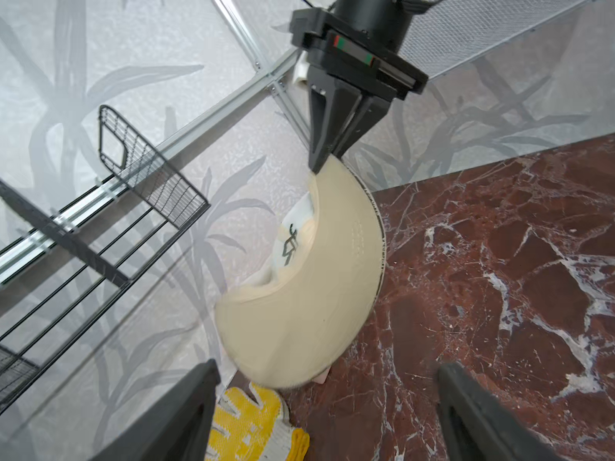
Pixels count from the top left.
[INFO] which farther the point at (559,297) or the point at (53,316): point at (53,316)
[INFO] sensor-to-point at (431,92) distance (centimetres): 55
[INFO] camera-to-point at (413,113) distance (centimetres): 59
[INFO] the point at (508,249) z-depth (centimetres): 36
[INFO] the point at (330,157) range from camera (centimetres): 22
